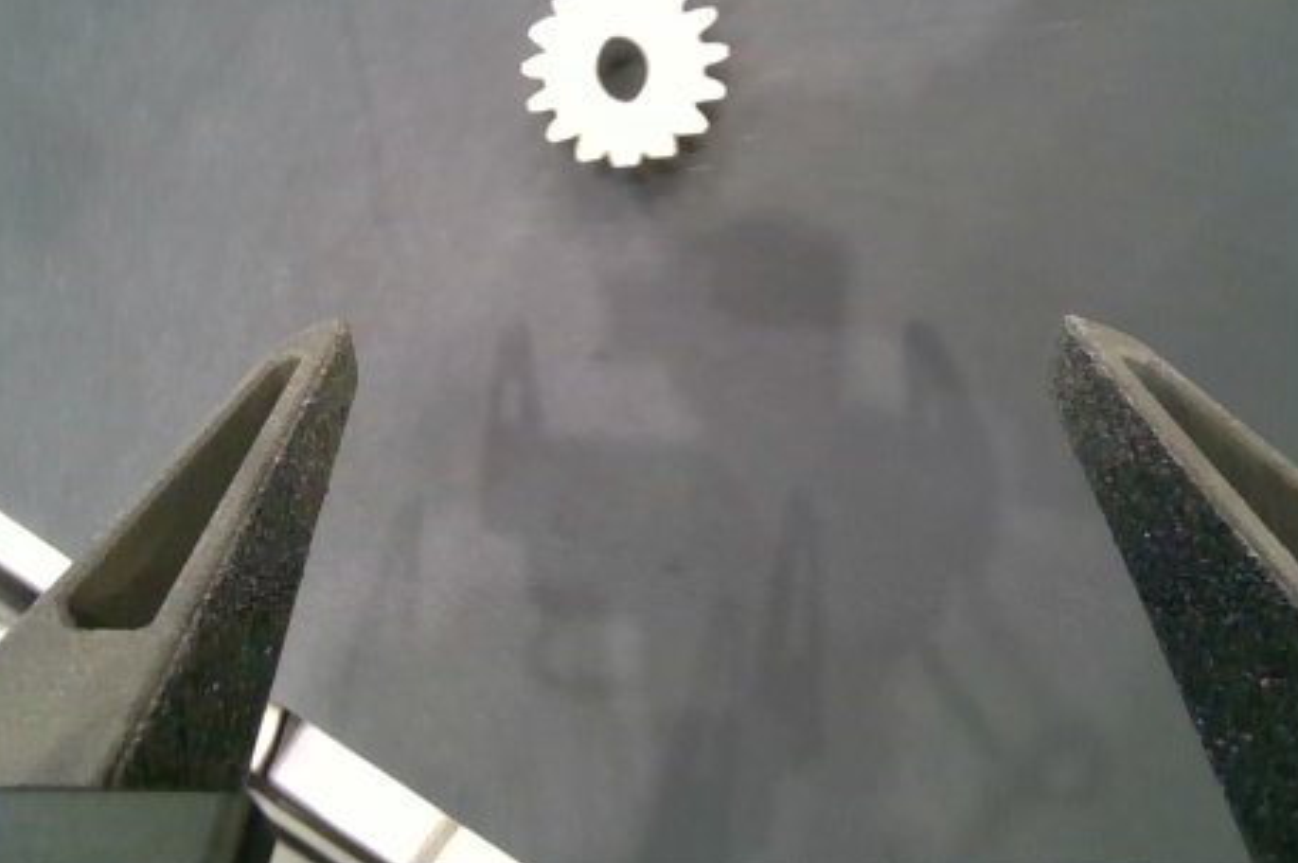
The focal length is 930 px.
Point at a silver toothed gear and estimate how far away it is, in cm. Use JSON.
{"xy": [614, 9], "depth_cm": 20.5}
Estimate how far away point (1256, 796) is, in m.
0.083
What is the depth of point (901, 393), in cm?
22.9
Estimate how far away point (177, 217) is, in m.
0.247
